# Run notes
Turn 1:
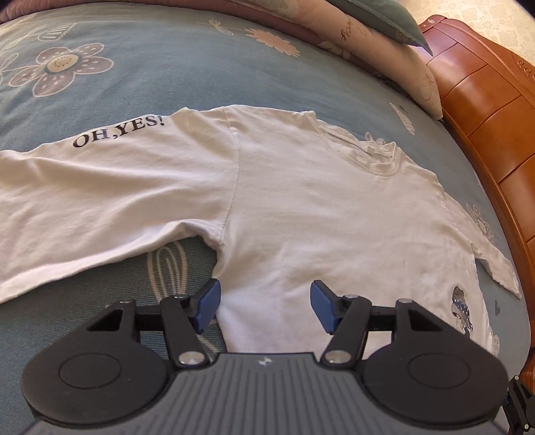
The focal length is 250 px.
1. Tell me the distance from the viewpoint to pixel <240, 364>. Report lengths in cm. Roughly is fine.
6 cm or so.
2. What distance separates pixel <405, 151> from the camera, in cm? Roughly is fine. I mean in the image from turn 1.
I'd say 43 cm.
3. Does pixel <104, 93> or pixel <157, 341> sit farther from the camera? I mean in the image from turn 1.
Pixel <104, 93> is farther.
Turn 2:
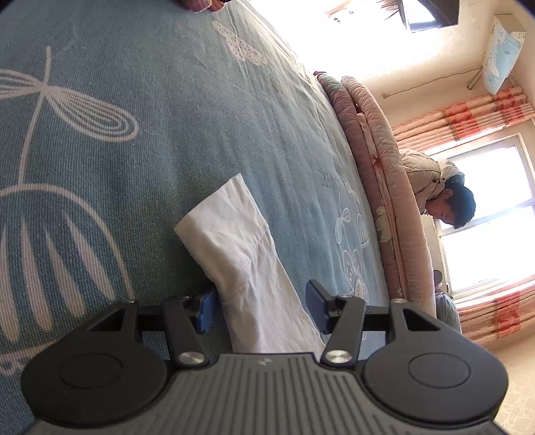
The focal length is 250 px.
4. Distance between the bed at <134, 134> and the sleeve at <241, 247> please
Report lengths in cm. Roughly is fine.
Around 10 cm.
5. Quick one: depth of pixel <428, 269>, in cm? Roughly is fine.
Around 74 cm.
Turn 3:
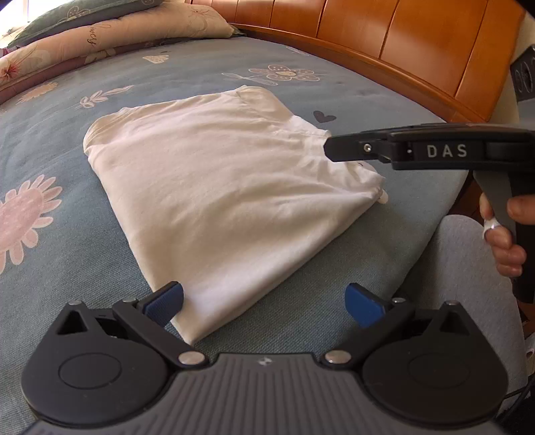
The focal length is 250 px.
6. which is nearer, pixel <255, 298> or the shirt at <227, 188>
That would be pixel <255, 298>.
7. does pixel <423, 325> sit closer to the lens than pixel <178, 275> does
yep
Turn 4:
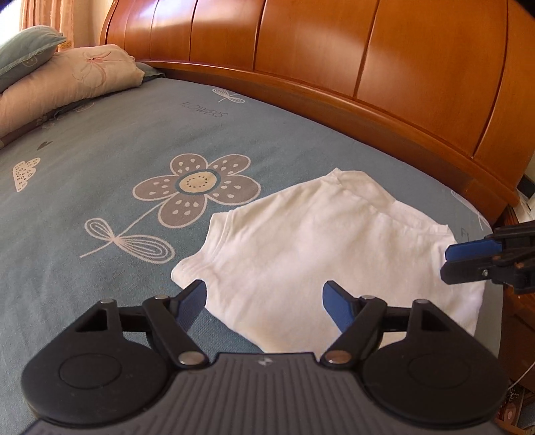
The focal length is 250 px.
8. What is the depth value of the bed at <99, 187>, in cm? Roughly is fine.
I'd say 28 cm.
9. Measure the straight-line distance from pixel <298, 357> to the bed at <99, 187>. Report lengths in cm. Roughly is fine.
Looks like 34 cm.
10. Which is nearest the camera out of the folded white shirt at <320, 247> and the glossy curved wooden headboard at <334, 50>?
The folded white shirt sits closer.
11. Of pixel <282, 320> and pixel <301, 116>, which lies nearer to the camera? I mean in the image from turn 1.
Pixel <282, 320>, I think.
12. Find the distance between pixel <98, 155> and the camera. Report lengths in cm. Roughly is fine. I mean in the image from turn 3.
Depth: 20 cm.
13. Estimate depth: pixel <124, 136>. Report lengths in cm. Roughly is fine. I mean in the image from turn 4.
38 cm.
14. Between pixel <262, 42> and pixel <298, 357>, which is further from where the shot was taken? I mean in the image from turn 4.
Pixel <262, 42> is further away.
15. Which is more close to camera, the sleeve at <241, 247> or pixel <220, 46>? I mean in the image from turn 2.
The sleeve at <241, 247>, it seems.
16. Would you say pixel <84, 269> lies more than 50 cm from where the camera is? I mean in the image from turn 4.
nope
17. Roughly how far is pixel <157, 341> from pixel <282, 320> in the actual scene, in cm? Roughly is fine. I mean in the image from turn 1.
About 9 cm.
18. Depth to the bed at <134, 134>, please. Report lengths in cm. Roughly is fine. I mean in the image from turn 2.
Looks like 13 cm.
